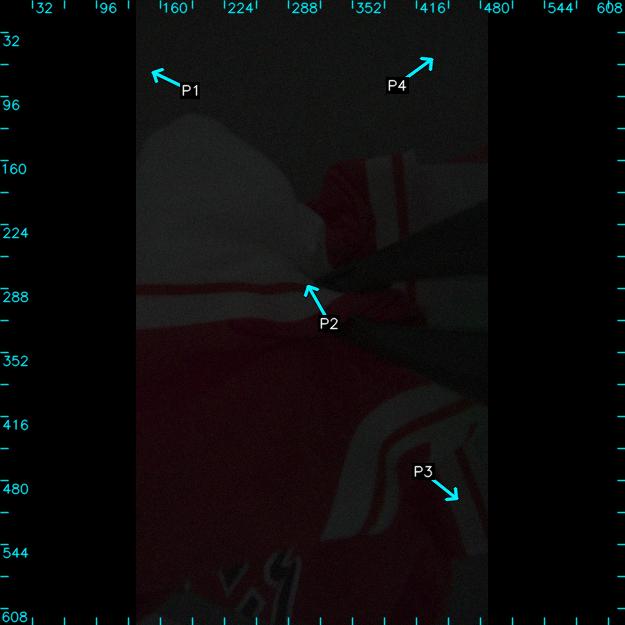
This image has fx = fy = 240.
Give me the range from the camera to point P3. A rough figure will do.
It's 9 cm away.
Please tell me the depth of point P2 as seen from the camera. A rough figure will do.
Somewhere near 9 cm.
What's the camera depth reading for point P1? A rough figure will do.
Roughly 12 cm from the viewpoint.
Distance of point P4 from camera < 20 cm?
yes
